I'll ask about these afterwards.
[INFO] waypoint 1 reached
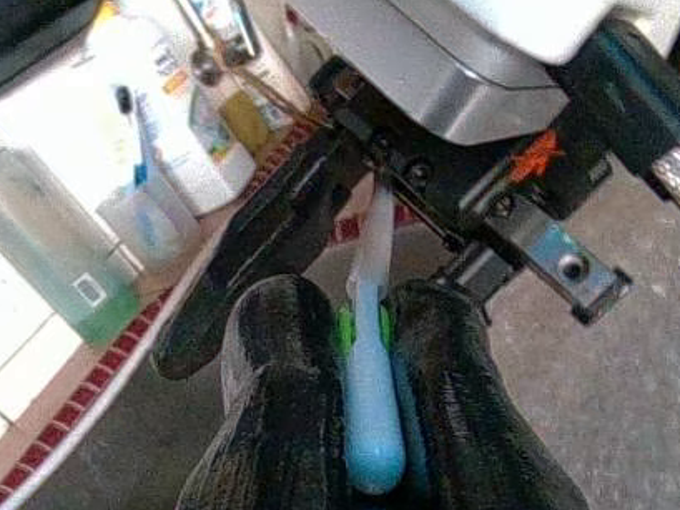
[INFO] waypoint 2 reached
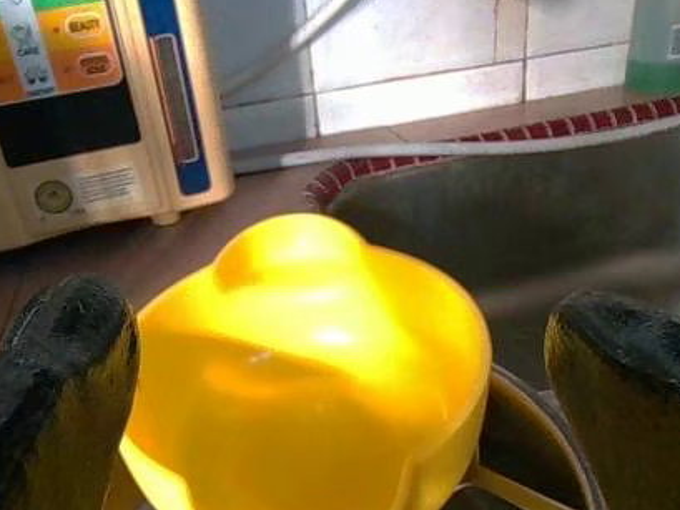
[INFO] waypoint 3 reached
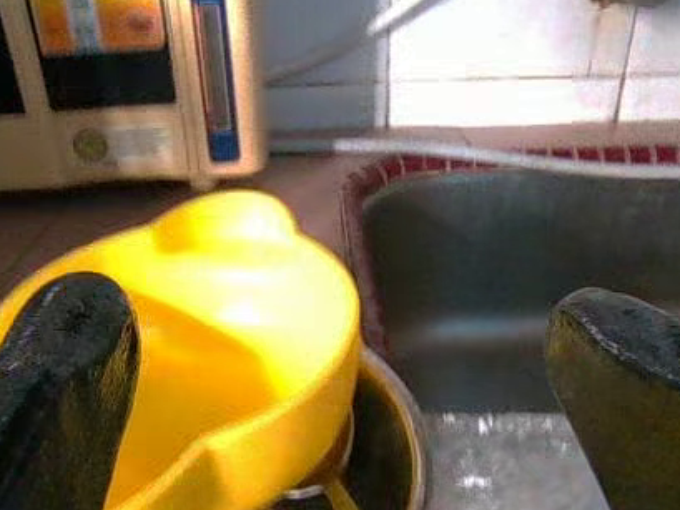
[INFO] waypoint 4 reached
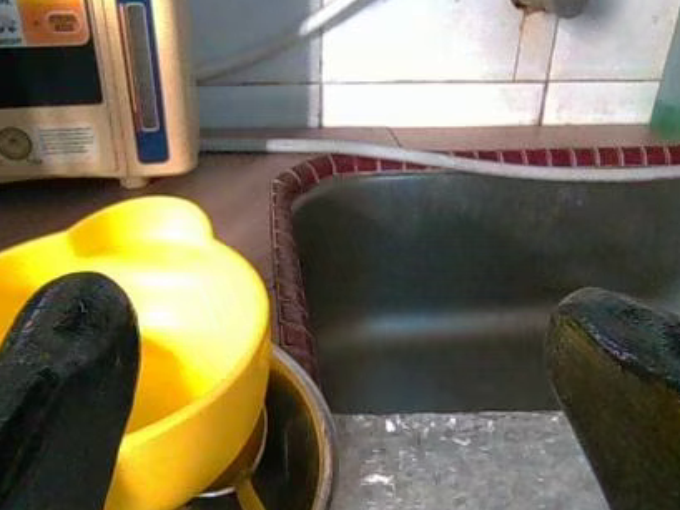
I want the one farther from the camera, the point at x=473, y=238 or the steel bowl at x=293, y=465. The point at x=473, y=238.
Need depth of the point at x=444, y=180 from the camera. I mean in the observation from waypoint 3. Approximately 0.497 m.
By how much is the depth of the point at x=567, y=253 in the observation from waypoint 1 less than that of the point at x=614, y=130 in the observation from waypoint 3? 0.406 m.
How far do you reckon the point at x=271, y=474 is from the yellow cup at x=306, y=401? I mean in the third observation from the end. Approximately 0.030 m.
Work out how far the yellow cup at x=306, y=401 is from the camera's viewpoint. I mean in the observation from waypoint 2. Approximately 0.229 m.
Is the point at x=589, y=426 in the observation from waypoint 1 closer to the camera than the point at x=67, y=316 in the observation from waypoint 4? No.
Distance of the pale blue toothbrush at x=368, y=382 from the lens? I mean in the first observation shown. Approximately 0.081 m.
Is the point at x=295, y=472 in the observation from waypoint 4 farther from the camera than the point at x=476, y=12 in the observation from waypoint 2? No.
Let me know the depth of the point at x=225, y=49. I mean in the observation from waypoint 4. Approximately 0.537 m.
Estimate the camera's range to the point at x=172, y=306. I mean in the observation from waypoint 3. Approximately 0.240 m.
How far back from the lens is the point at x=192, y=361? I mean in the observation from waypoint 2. Approximately 0.222 m.
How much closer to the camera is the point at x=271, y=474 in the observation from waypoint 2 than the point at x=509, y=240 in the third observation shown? 0.310 m.
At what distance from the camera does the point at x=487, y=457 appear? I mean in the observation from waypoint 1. Approximately 0.065 m.
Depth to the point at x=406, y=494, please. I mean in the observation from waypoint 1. Approximately 0.073 m.
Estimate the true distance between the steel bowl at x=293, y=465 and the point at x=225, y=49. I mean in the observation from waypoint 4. Approximately 0.416 m.
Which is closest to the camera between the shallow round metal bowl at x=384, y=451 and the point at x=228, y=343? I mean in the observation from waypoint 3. The shallow round metal bowl at x=384, y=451.
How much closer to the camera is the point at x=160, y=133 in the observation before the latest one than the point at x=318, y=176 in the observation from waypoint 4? 0.102 m.
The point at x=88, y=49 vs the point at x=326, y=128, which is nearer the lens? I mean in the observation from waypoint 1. The point at x=326, y=128.
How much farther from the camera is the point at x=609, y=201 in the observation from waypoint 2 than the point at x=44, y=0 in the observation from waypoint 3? 0.221 m.
